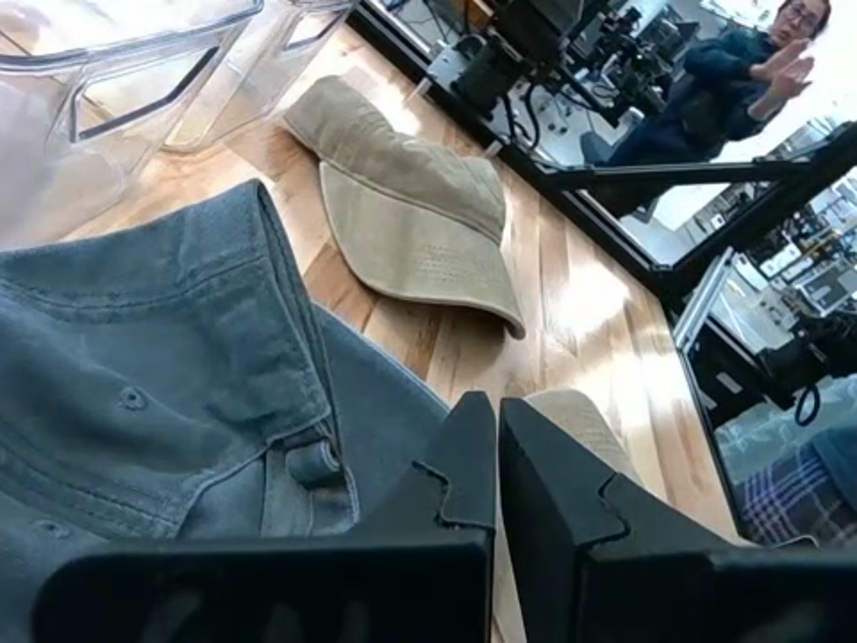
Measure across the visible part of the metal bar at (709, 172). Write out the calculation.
Physical size ≈ 31.1 cm
Edges: (545, 179), (805, 169)
Apparent size = √((805 − 545)² + (179 − 169)²) = 260 px
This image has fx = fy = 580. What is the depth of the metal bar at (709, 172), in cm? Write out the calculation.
Distance = focal length × physical size ÷ apparent size = 580 × 31.1 ÷ 260 = 69.4 cm
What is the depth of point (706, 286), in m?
0.755
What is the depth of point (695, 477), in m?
0.484
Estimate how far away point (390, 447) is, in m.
0.233
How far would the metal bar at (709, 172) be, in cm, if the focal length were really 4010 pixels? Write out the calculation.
Distance = focal length × physical size ÷ apparent size = 4010 × 31.1 ÷ 260 = 479.7 cm
